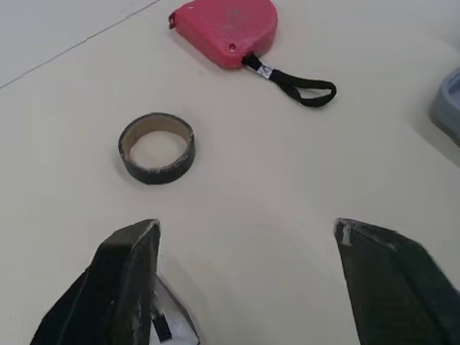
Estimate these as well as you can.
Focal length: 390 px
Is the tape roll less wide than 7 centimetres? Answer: yes
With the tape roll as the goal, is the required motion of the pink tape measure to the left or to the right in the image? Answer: left
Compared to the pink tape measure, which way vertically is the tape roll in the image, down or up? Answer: down
